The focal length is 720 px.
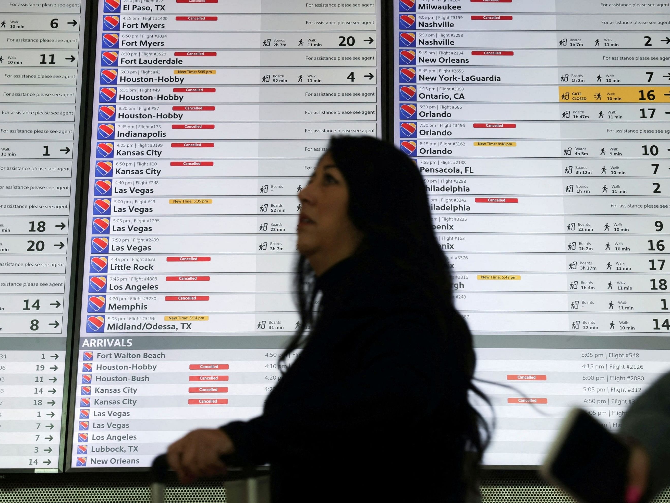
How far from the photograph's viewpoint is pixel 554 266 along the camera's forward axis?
7.63 feet

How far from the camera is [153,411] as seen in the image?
225 cm

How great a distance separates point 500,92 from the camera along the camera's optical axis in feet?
8.06

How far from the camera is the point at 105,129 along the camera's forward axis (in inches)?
97.5

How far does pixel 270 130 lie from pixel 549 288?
3.49 feet

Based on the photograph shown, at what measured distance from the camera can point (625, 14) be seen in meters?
2.51

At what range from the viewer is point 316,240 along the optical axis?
1474 millimetres

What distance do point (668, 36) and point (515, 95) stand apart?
594 millimetres

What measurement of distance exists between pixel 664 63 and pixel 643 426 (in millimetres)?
2402

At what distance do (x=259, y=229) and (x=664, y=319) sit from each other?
52.9 inches

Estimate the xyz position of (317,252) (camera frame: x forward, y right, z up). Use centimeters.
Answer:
(149, -3, 0)

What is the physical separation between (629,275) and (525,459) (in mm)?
687

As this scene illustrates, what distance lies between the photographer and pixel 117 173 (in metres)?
2.43

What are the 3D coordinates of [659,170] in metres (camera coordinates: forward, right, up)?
(2.38, 1.09, 0.27)

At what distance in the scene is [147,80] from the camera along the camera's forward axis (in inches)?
98.6

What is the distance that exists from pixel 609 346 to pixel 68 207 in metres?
1.82

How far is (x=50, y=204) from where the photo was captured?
2.42 metres

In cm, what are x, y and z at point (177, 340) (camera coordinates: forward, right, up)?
(231, -50, -28)
